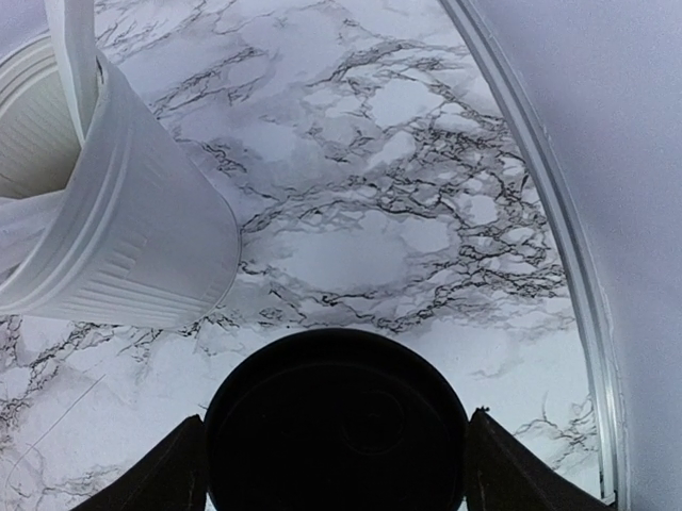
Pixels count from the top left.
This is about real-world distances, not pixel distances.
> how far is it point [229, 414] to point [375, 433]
Straight line: 4.2 cm.
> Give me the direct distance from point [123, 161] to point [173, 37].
26.4 cm or so.
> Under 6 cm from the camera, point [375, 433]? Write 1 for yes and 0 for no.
0
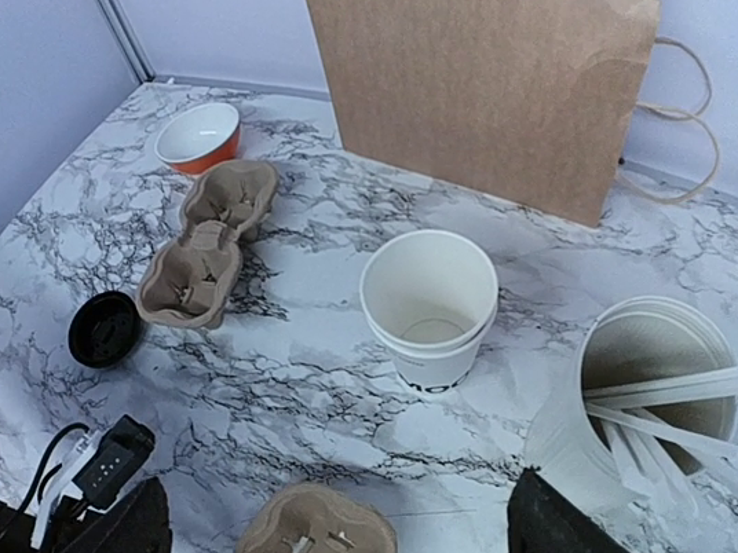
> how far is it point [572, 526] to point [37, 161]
Straight line: 89.6 cm.
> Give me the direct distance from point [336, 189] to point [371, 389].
24.4 cm or so.
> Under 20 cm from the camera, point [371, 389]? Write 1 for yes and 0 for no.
0
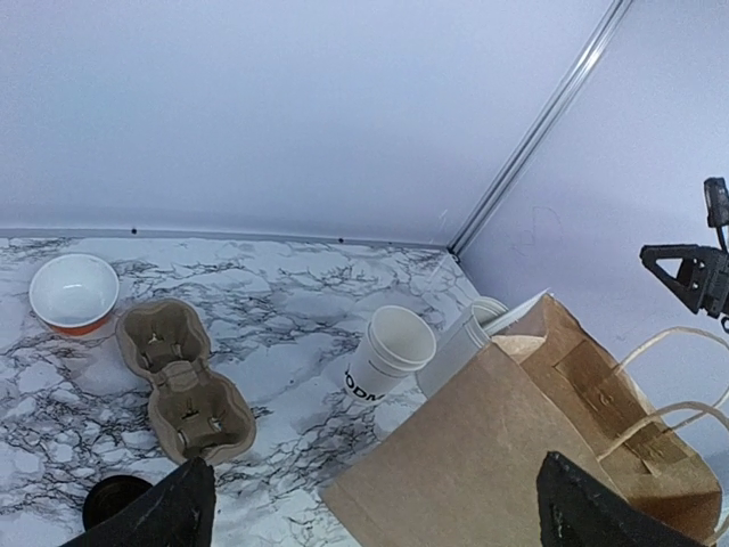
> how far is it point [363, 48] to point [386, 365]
Straight line: 45.8 cm.
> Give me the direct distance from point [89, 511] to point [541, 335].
42.0 cm or so.
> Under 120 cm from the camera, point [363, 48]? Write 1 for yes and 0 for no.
1
